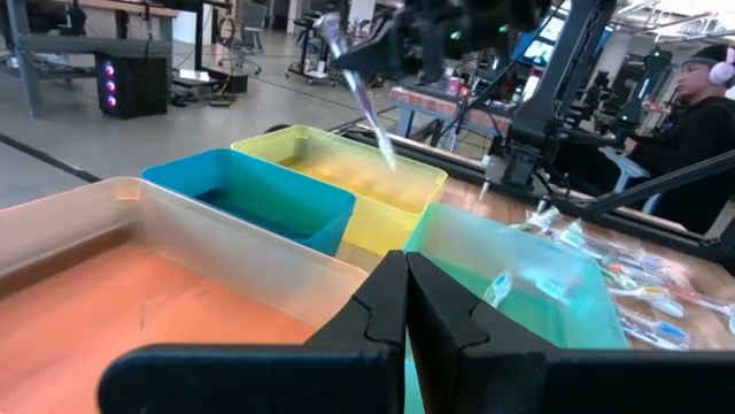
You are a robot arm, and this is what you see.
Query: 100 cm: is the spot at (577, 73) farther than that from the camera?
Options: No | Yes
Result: No
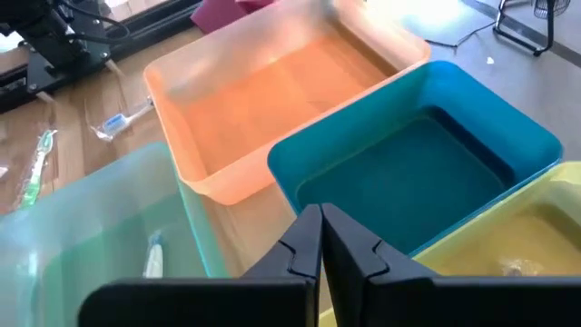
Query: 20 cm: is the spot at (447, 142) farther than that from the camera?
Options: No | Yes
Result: Yes
